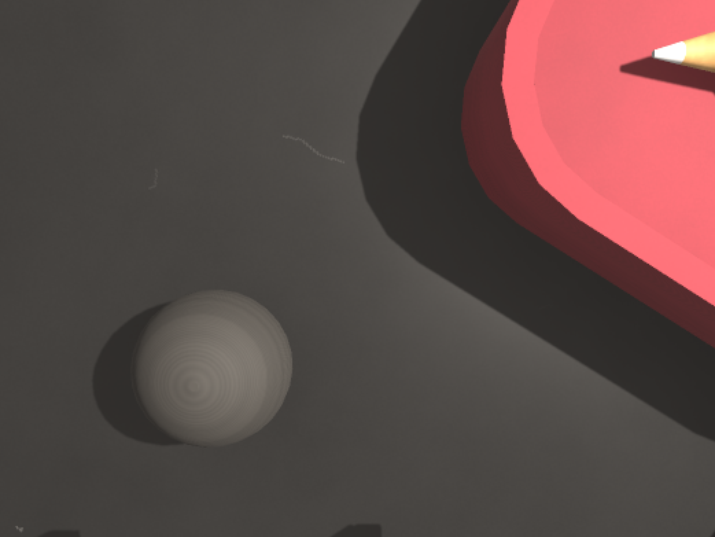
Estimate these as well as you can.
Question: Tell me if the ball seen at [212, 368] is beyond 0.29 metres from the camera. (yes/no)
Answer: no

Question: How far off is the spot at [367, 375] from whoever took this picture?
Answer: 17.6 centimetres

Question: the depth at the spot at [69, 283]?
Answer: 17.5 centimetres

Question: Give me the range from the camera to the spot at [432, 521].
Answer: 17.9 centimetres

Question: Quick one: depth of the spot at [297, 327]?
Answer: 17.5 centimetres

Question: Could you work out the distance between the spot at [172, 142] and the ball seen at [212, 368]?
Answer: 7.1 centimetres

